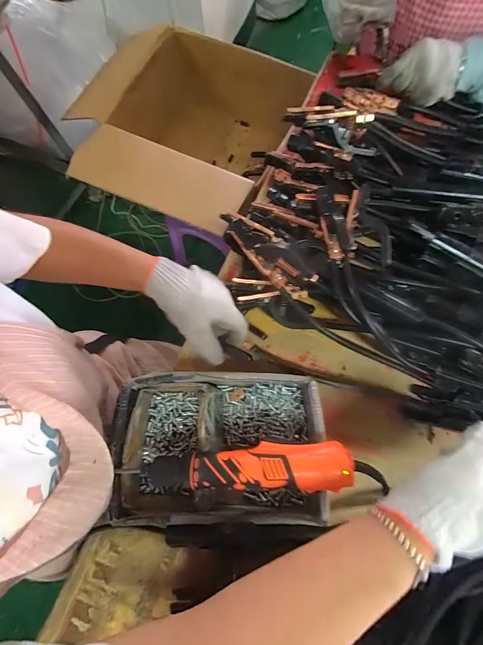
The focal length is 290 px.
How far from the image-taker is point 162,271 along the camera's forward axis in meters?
0.33

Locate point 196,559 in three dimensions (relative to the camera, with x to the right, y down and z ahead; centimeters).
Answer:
(-5.9, 31.2, 38.5)

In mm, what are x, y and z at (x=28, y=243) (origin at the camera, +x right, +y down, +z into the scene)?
(-223, -82, 307)

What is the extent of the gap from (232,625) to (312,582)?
69mm

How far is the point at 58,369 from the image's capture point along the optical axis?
27.3 cm

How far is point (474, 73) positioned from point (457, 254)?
0.34 metres

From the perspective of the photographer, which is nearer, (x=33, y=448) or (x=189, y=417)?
(x=33, y=448)

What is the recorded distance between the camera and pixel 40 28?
1098 millimetres

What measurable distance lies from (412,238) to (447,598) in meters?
0.42

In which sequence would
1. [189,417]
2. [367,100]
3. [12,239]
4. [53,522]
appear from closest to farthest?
[53,522], [12,239], [189,417], [367,100]

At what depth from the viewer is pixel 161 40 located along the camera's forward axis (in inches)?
31.34

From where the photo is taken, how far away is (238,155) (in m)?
0.91

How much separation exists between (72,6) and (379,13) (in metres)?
1.55

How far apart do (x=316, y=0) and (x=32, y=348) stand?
8.354ft

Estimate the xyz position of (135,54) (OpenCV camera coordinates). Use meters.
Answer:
(-0.313, -0.790, 0.867)

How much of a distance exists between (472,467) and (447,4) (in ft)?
2.19

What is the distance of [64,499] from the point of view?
0.24 metres

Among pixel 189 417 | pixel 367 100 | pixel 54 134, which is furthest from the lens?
pixel 54 134

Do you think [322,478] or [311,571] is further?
[322,478]

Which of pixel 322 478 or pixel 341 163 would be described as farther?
pixel 341 163

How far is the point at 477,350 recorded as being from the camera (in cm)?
33.7

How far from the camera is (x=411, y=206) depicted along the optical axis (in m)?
0.41

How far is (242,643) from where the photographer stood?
21.0cm
